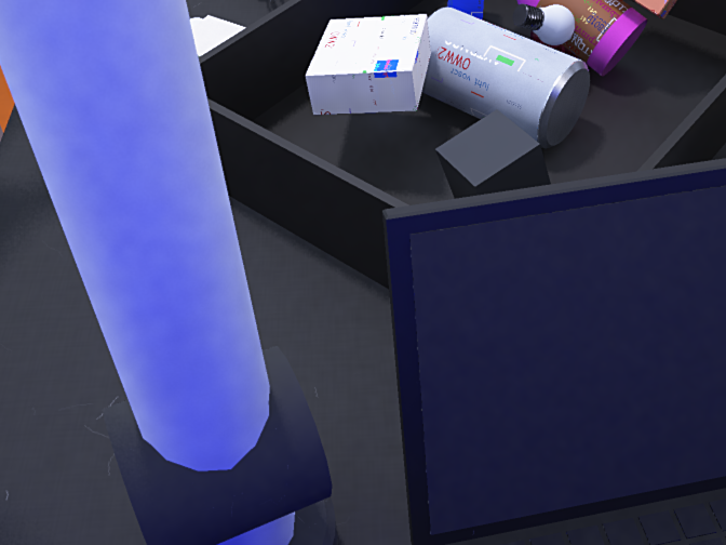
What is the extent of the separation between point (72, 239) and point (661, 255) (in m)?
0.24

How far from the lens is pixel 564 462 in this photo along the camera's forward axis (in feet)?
1.44

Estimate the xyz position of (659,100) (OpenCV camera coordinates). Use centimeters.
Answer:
(23.0, -13.3, 70.3)

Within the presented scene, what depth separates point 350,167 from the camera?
0.66 meters

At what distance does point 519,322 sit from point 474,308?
0.02 metres

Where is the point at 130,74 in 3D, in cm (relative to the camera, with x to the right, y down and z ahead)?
(-6.1, -5.2, 24.5)

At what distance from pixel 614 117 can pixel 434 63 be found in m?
0.14

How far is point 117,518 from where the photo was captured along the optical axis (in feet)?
1.59

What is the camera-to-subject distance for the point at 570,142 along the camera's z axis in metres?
0.67

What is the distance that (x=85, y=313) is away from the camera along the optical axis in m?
0.58

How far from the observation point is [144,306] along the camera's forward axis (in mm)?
296

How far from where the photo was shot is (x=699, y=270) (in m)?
0.40

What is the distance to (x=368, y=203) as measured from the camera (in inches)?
21.33

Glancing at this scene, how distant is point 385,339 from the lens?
0.56 metres

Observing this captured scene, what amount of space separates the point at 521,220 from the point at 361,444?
0.19m

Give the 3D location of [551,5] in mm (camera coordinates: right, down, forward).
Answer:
(141, -199, 682)
